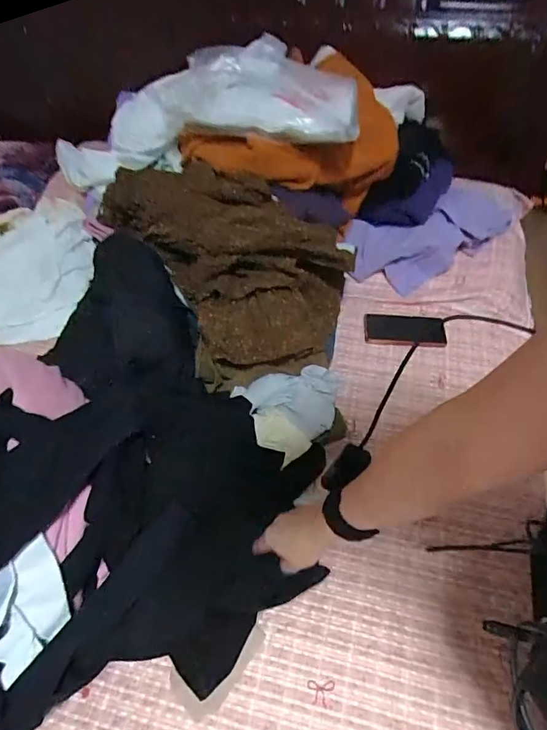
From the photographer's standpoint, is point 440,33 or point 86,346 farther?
point 440,33

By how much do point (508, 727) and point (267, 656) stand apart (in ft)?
0.973

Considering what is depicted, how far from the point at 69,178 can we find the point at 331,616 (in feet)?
3.437

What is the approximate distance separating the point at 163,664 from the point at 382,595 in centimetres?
30.1

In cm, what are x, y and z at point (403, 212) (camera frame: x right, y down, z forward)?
(28.2, -33.0, 93.3)

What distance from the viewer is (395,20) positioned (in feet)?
2.349

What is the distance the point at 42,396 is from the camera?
58.5 cm

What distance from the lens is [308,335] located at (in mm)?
760

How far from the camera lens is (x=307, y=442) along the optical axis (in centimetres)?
68.7

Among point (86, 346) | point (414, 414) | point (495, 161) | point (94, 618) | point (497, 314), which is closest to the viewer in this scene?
point (94, 618)

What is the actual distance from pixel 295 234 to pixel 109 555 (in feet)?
1.757

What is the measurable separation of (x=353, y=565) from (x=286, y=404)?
0.264 metres

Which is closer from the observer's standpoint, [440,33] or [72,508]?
[72,508]

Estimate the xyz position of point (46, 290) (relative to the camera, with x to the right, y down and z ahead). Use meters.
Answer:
(-0.470, -0.153, 0.904)

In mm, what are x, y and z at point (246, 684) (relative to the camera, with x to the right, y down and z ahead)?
(-34, 402, 533)

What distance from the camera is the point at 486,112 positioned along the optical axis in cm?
107.7

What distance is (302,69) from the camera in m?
0.751

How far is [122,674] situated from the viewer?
53.9 centimetres

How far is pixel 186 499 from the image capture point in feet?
1.958

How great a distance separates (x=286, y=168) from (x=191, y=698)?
80.4 centimetres

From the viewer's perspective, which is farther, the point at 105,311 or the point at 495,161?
the point at 495,161

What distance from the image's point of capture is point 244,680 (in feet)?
1.754

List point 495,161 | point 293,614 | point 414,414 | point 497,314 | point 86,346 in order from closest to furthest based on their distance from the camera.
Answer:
point 293,614, point 86,346, point 414,414, point 497,314, point 495,161
